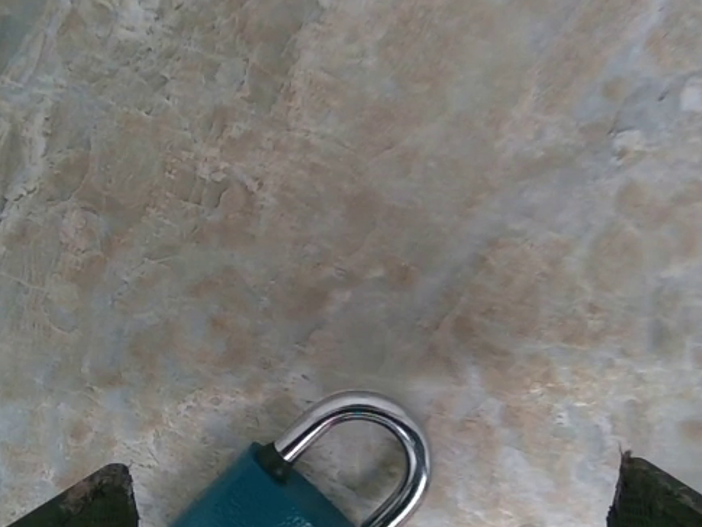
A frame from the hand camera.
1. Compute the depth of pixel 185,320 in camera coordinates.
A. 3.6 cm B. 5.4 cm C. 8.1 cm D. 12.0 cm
D. 12.0 cm
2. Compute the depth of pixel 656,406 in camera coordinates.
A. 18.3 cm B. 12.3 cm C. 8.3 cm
B. 12.3 cm
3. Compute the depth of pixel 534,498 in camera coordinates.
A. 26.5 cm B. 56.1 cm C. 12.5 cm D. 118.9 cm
C. 12.5 cm
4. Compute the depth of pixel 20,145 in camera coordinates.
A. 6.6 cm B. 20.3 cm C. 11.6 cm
C. 11.6 cm
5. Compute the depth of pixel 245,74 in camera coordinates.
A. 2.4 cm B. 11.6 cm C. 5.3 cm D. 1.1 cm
B. 11.6 cm
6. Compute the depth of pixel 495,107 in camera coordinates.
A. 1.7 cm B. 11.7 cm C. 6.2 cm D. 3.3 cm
B. 11.7 cm
